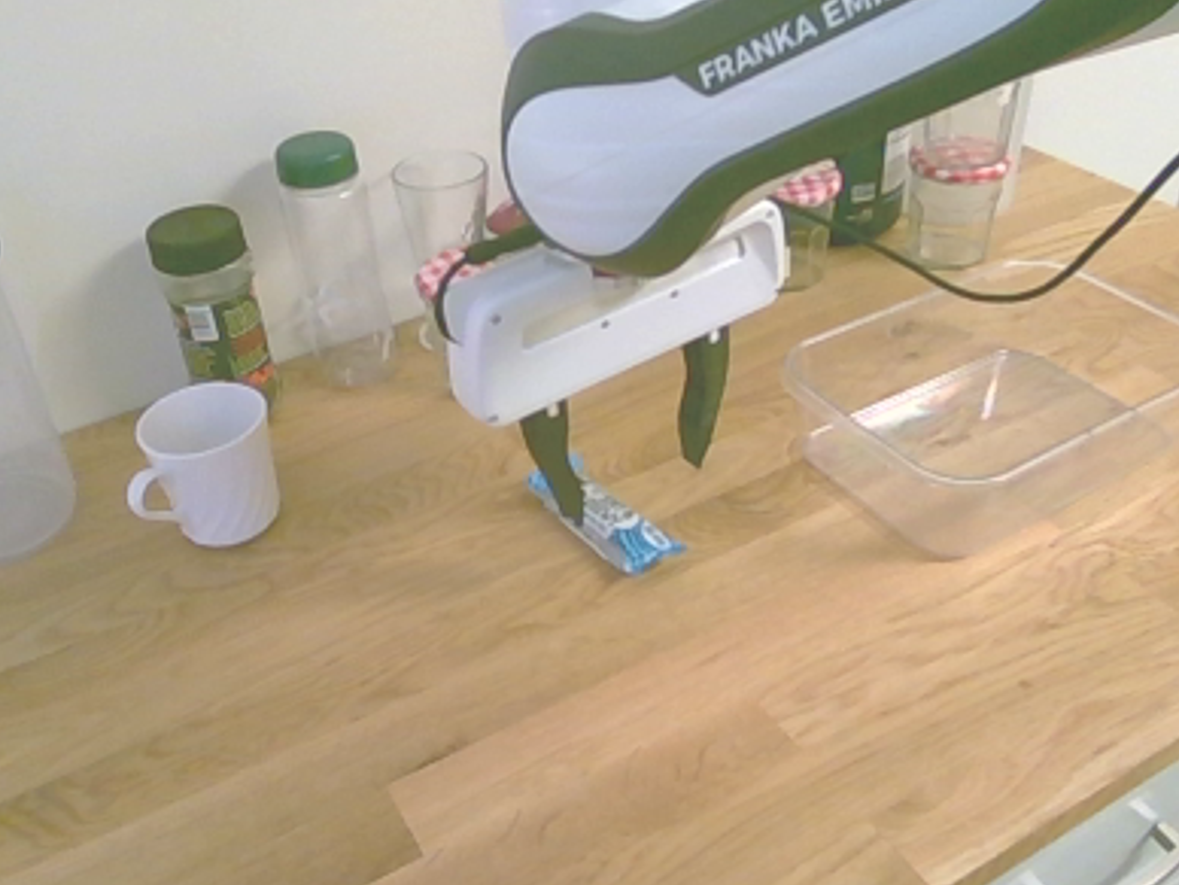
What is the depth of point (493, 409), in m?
0.606
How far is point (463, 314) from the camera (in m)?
0.585
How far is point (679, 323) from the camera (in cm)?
64.6
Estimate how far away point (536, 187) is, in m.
0.441
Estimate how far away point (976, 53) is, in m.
0.337
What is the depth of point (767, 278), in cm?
66.5
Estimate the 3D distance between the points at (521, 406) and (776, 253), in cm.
16.8
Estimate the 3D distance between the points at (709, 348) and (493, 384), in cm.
14.6
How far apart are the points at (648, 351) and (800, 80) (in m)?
0.284
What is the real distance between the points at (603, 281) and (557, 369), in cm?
5.2
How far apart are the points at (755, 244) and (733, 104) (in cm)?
26.7
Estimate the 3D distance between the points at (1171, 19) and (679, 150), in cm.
15.0
